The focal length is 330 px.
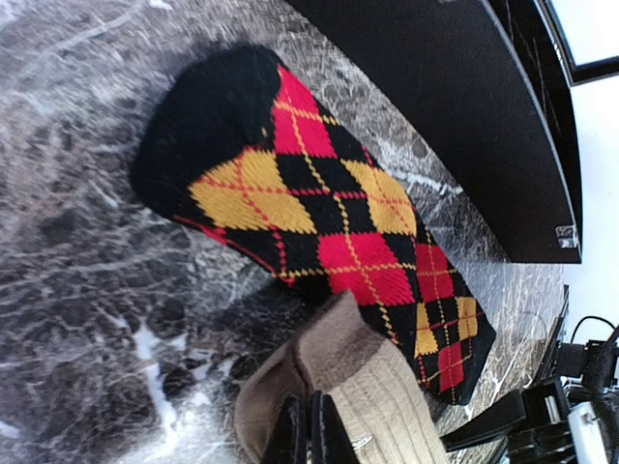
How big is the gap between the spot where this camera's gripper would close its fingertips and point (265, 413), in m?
0.022

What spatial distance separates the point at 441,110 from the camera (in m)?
0.161

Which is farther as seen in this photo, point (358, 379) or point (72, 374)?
point (358, 379)

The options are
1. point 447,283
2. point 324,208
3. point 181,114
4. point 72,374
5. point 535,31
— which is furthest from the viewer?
point 535,31

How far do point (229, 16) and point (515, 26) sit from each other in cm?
25.4

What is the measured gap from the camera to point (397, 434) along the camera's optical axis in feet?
0.373

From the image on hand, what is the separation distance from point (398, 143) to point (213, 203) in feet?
0.376

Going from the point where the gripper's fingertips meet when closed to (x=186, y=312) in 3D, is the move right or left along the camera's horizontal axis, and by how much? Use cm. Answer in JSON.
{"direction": "left", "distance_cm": 4.1}

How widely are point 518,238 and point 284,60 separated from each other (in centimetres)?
23.9

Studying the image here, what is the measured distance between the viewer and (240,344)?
11.5 cm

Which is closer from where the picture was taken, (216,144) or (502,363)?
(216,144)

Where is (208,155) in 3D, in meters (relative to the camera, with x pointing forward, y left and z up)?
(0.106, 0.031, 0.026)

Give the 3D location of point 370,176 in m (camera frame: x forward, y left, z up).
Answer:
(0.152, -0.033, 0.027)

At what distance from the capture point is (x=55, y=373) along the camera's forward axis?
0.076 m

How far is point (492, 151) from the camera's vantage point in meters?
0.171

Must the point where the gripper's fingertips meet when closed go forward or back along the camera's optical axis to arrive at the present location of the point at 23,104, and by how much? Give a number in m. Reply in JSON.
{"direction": "back", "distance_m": 0.021}

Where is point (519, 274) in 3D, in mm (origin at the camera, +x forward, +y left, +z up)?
(311, -242, -45)

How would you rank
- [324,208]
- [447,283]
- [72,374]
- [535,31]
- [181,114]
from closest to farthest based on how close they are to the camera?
1. [72,374]
2. [181,114]
3. [324,208]
4. [447,283]
5. [535,31]

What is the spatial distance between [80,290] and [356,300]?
10.3 centimetres

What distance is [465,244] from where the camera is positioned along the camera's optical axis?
22.1cm

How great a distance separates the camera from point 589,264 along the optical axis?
54.0 centimetres

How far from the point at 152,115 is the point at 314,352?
95 mm

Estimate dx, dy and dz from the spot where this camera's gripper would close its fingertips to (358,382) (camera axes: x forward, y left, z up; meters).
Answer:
(0.013, -0.017, 0.003)

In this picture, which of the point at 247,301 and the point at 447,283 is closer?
the point at 247,301

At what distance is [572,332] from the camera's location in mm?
593

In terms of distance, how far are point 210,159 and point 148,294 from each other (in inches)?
1.91

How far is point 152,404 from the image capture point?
0.307ft
